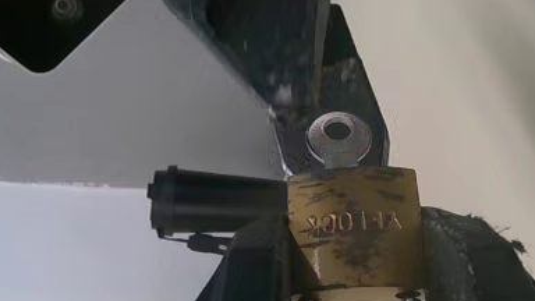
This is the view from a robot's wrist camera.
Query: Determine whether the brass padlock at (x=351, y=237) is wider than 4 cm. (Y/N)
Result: N
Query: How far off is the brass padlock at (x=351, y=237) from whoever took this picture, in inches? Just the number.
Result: 3.6
